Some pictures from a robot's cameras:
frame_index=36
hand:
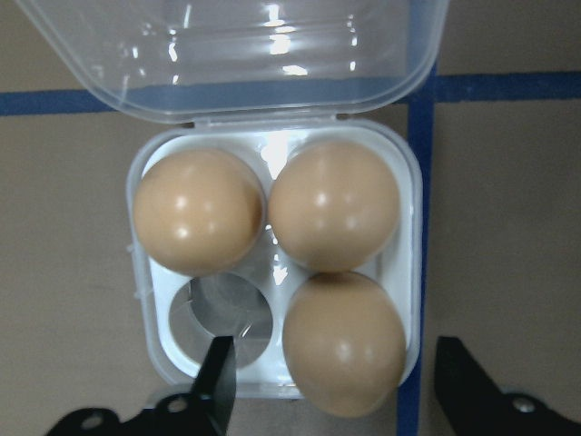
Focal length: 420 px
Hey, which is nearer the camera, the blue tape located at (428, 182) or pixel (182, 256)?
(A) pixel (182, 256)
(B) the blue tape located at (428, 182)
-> (A) pixel (182, 256)
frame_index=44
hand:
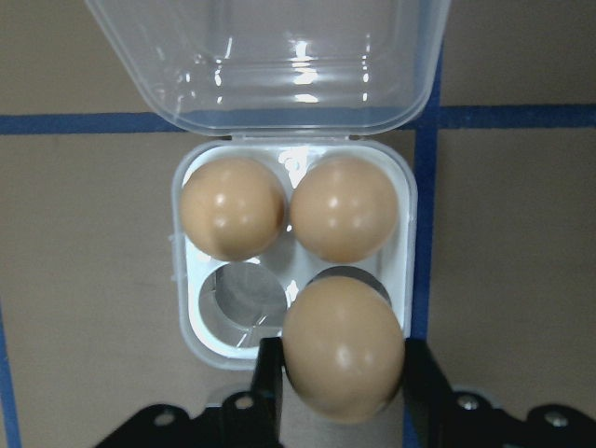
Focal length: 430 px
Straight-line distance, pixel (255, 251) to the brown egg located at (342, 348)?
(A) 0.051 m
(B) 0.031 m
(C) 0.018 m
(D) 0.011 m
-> (A) 0.051 m
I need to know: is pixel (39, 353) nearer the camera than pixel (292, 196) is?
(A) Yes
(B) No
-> (B) No
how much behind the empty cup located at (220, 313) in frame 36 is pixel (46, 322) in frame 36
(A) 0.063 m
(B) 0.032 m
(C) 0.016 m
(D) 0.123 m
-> (B) 0.032 m
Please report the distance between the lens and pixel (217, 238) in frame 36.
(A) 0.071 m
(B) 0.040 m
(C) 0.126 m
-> (C) 0.126 m
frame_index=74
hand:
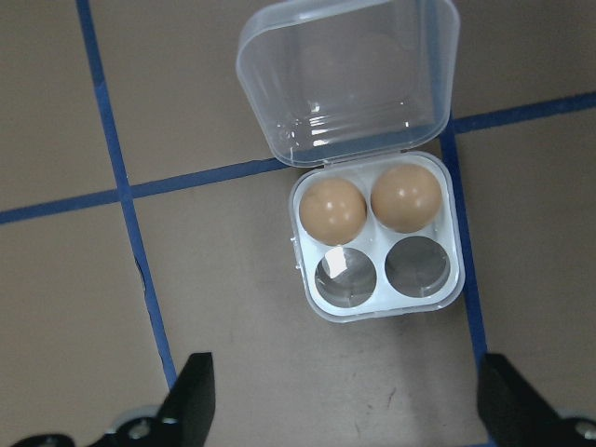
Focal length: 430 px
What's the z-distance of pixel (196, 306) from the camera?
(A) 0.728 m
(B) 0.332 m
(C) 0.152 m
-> (B) 0.332 m
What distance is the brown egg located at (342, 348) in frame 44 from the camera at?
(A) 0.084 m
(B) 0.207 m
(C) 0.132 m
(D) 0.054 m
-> (C) 0.132 m
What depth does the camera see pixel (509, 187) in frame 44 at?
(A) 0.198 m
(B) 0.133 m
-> (A) 0.198 m
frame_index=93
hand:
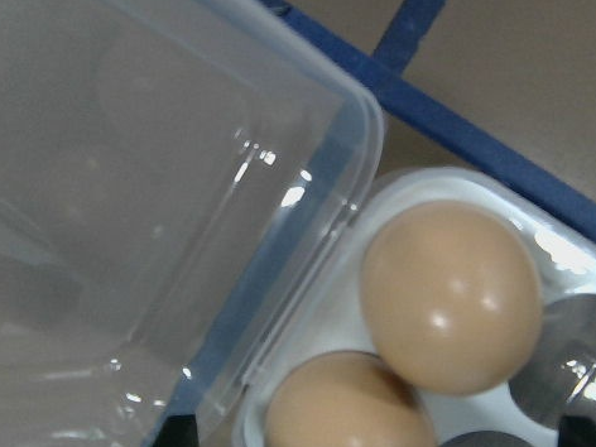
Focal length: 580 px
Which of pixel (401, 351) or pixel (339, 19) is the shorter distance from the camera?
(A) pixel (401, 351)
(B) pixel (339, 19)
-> (A) pixel (401, 351)
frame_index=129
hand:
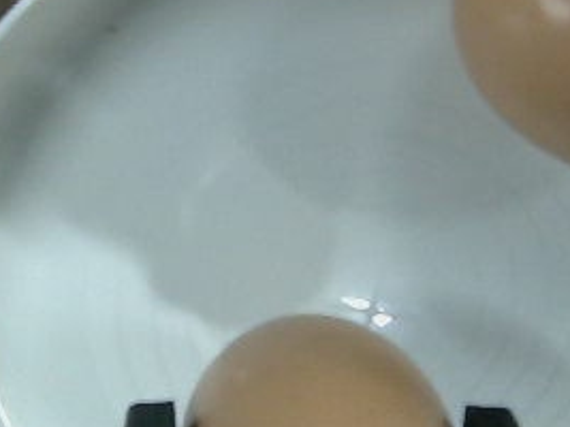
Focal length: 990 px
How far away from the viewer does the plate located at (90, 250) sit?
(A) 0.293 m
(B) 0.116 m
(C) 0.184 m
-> (C) 0.184 m
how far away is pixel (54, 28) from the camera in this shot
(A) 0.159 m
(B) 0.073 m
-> (A) 0.159 m
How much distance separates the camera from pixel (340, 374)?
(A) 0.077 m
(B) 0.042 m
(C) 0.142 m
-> (C) 0.142 m
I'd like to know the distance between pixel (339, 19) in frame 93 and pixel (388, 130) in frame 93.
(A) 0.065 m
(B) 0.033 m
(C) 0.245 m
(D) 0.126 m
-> (B) 0.033 m
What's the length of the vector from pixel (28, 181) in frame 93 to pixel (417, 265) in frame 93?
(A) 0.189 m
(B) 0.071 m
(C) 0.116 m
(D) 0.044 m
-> (C) 0.116 m
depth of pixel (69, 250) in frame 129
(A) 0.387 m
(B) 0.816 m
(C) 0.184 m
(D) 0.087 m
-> (C) 0.184 m
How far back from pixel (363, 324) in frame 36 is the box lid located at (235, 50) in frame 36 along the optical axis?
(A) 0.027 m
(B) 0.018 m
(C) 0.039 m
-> (C) 0.039 m
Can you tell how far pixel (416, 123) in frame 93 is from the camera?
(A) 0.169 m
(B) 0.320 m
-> (A) 0.169 m
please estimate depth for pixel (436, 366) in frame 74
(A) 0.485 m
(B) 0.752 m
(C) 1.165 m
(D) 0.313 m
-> (D) 0.313 m
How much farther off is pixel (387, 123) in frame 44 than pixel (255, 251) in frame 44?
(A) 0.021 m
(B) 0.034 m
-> (B) 0.034 m
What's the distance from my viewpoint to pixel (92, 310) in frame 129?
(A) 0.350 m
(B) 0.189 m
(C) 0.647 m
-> (B) 0.189 m
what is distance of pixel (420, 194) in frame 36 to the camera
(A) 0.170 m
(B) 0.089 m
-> (A) 0.170 m
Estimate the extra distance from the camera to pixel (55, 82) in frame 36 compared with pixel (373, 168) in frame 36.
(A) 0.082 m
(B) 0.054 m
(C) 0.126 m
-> (B) 0.054 m
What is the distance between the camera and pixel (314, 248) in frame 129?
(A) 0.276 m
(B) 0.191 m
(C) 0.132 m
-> (B) 0.191 m
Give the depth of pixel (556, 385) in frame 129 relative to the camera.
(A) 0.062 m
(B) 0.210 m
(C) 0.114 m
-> (B) 0.210 m
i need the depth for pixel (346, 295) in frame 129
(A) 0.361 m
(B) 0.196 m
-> (B) 0.196 m
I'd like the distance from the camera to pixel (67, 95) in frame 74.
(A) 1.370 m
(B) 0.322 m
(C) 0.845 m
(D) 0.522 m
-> (B) 0.322 m
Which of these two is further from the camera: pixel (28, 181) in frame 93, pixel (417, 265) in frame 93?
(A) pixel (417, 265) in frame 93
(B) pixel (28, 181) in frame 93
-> (B) pixel (28, 181) in frame 93
